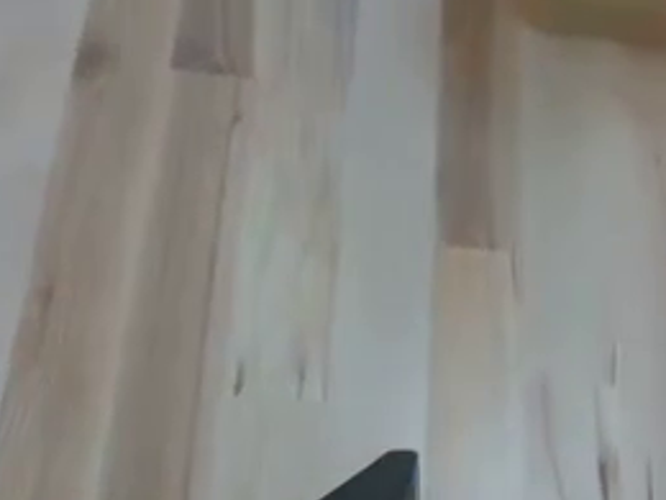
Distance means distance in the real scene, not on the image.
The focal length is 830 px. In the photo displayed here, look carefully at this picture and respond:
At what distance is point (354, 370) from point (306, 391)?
2.3 centimetres

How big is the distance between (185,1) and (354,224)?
0.15 m

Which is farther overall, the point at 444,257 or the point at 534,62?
the point at 534,62

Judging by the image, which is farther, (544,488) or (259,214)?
(259,214)

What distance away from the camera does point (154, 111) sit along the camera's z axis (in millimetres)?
425

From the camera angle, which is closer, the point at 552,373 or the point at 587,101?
the point at 552,373

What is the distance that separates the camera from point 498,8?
0.45 meters

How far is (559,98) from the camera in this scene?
430mm

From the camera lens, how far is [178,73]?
435 millimetres

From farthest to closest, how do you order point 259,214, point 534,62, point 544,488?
point 534,62
point 259,214
point 544,488

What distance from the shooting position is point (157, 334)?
0.38 meters

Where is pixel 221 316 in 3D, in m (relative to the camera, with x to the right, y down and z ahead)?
(-0.047, 0.030, 0.380)

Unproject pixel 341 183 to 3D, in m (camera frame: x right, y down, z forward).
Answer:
(0.006, -0.031, 0.408)

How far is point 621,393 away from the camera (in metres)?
0.36

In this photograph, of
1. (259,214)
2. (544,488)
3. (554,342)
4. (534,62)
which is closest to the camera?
(544,488)

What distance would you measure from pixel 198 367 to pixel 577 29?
26.4 cm

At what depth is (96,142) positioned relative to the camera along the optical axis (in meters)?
0.42

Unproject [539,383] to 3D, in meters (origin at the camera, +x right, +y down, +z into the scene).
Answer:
(0.093, 0.060, 0.364)

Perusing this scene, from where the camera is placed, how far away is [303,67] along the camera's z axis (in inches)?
17.17

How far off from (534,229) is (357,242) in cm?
8.6

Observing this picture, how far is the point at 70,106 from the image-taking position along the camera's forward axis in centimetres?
42.6

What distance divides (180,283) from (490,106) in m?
0.18

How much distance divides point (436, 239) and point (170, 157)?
0.425 feet
